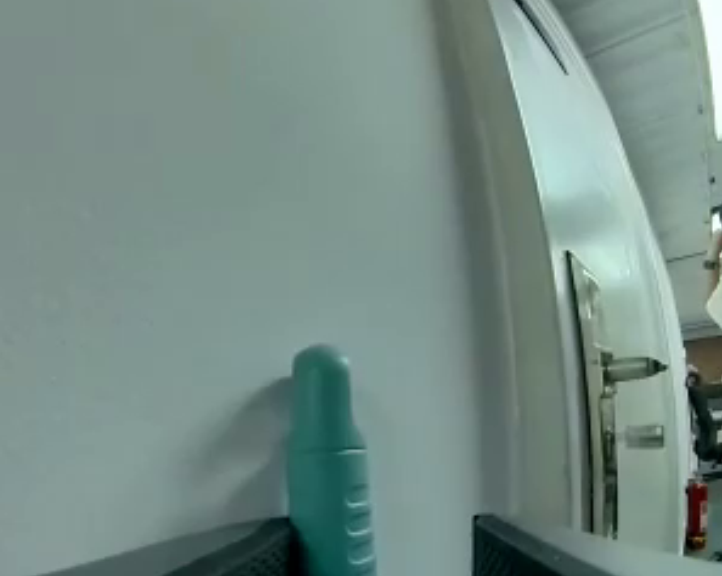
Need depth of the mop at pixel (334, 528) from the camera. A rough figure will do.
Answer:
78 mm.
How far off is the mop at pixel (334, 528) from the spot at pixel (399, 373)? A rough figure will do.
Answer:
73 mm.
The spot at pixel (390, 275) or the spot at pixel (582, 438): which one is farther away from the camera?
Answer:
The spot at pixel (582, 438).
